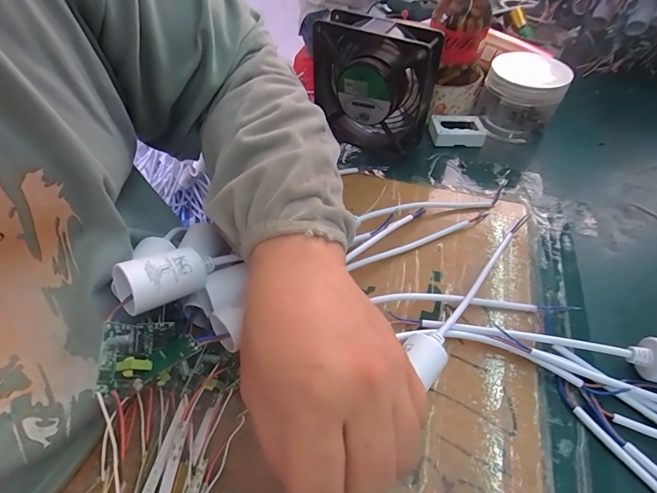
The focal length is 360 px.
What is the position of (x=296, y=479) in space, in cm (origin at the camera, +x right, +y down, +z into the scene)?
(-1.3, 9.3, 14.5)

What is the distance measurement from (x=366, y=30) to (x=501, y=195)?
0.655 feet

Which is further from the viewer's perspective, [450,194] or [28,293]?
[450,194]

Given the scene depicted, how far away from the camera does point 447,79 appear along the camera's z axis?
408mm

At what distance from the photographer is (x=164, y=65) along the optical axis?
0.245m

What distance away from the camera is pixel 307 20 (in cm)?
107.4

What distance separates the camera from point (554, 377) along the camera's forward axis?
24.7 cm

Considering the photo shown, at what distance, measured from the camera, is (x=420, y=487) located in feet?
0.665

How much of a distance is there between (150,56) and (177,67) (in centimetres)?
2.1

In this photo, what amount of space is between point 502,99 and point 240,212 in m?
0.347

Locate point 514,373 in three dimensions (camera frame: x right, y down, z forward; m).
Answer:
(0.124, 0.084, 0.241)

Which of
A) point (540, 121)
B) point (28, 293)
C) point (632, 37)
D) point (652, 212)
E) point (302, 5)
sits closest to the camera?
point (28, 293)

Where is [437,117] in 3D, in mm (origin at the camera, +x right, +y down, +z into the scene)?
(126, -148, 418)

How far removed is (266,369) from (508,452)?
0.514 feet

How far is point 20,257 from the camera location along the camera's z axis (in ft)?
0.632

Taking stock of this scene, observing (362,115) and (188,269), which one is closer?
(188,269)

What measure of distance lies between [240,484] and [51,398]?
11.5 centimetres

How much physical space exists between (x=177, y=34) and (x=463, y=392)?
11.81 inches

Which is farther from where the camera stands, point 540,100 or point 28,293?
point 540,100

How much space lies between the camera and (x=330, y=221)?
0.219 meters

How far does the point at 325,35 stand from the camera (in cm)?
34.4

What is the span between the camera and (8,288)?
19.4 cm

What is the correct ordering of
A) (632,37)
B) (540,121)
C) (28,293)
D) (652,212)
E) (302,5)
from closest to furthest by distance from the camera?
(28,293) < (652,212) < (540,121) < (632,37) < (302,5)
